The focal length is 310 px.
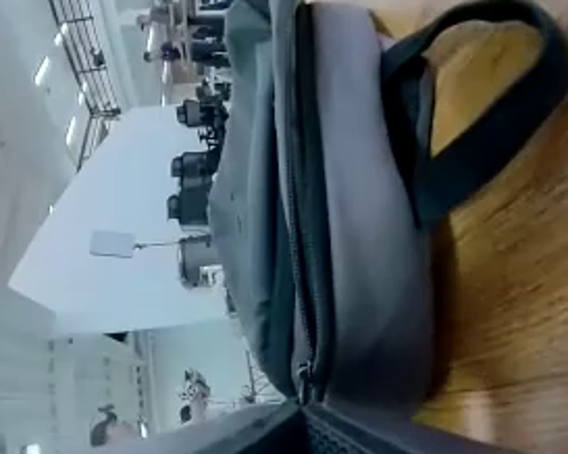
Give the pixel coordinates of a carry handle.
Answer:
[492,115]

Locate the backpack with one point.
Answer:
(340, 192)

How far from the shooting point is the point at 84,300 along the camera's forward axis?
3076 millimetres

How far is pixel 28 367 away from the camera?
7.810ft

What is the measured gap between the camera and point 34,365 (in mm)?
2486

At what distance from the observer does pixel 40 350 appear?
265.0 centimetres

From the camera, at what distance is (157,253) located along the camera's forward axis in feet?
11.690
